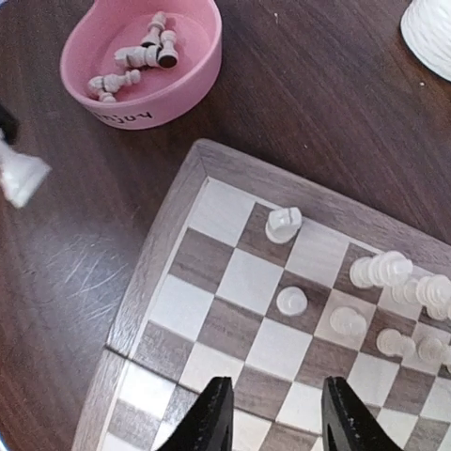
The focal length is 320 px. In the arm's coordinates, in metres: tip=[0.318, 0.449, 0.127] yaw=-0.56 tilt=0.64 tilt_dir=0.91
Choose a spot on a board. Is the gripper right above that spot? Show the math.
Board: pixel (199, 318)
Spot straight below the gripper: (267, 351)
Error right in the picture ≈ -0.039 m
Error up in the picture ≈ 0.018 m
Picture right, in the arm's axes = (cos(yaw), sin(yaw)) = (cos(-0.56), sin(-0.56)) = (0.847, -0.531)
Picture up, in the arm's axes = (-sin(yaw), cos(yaw)) = (0.531, 0.847)
Move = error right × picture right + error up × picture up = -0.039 × (0.847, -0.531) + 0.018 × (0.531, 0.847) = (-0.023, 0.036) m
Goal = tip + move = (0.318, 0.449) + (-0.023, 0.036) = (0.295, 0.485) m
Distance to move = √((-0.023)² + 0.036²) = 0.043 m
Lined up (within 0.02 m)? 0.043 ≥ 0.02, so no
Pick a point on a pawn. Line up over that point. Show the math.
Pawn: pixel (168, 55)
Spot straight below the gripper: (267, 351)
Error right in the picture ≈ -0.071 m
Error up in the picture ≈ 0.198 m
Picture right, in the arm's axes = (cos(yaw), sin(yaw)) = (cos(-0.56), sin(-0.56)) = (0.847, -0.531)
Picture up, in the arm's axes = (-sin(yaw), cos(yaw)) = (0.531, 0.847)
Move = error right × picture right + error up × picture up = -0.071 × (0.847, -0.531) + 0.198 × (0.531, 0.847) = (0.045, 0.205) m
Goal = tip + move = (0.318, 0.449) + (0.045, 0.205) = (0.363, 0.654) m
Distance to move = √(0.045² + 0.205²) = 0.210 m
Lined up to begin with (within 0.02 m)? 0.210 ≥ 0.02, so no
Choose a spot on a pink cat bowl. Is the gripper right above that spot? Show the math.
Pink cat bowl: pixel (114, 23)
Spot straight below the gripper: (267, 351)
Error right in the picture ≈ -0.131 m
Error up in the picture ≈ 0.251 m
Picture right, in the arm's axes = (cos(yaw), sin(yaw)) = (cos(-0.56), sin(-0.56)) = (0.847, -0.531)
Picture up, in the arm's axes = (-sin(yaw), cos(yaw)) = (0.531, 0.847)
Move = error right × picture right + error up × picture up = -0.131 × (0.847, -0.531) + 0.251 × (0.531, 0.847) = (0.022, 0.282) m
Goal = tip + move = (0.318, 0.449) + (0.022, 0.282) = (0.340, 0.731) m
Distance to move = √(0.022² + 0.282²) = 0.283 m
Lined up (within 0.02 m)? 0.283 ≥ 0.02, so no
